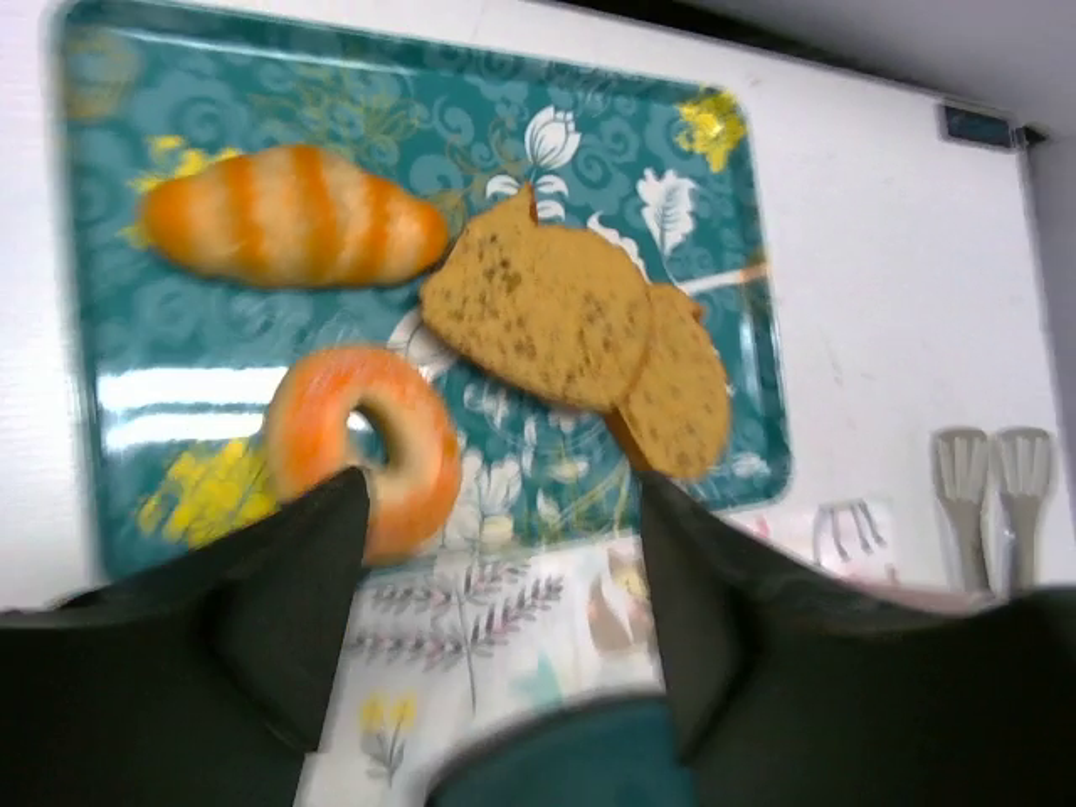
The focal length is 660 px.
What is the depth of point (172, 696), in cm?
6.7
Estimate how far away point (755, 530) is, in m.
0.416
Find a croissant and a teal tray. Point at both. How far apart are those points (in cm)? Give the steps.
Croissant: at (286, 210), depth ≈ 27.6 cm
Teal tray: at (101, 337), depth ≈ 27.4 cm
Offset in the image plane ≈ 9.4 cm
Depth offset = 27.6 − 27.4 = 0.2 cm
Distance = √(offset in the image plane² + depth offset²) = √(9.4² + 0.2²) = 9.4 cm
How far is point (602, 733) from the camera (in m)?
0.337
